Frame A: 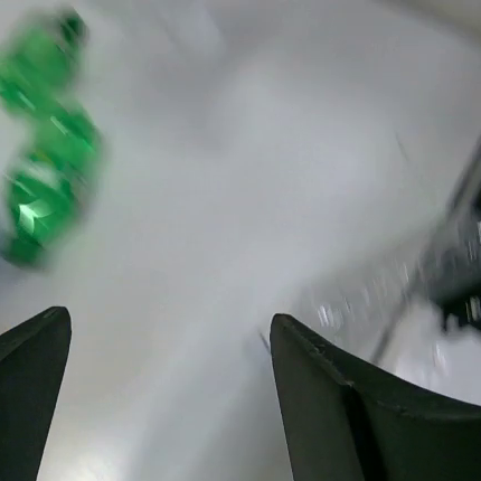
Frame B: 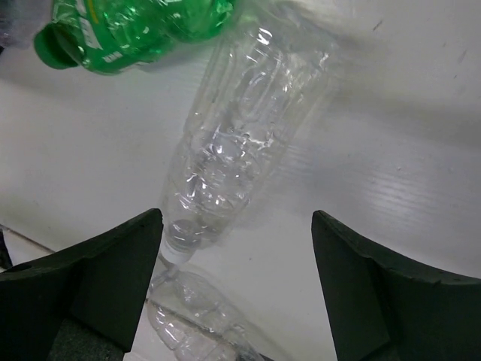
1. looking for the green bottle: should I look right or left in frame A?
left
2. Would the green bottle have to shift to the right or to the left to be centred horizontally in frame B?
right
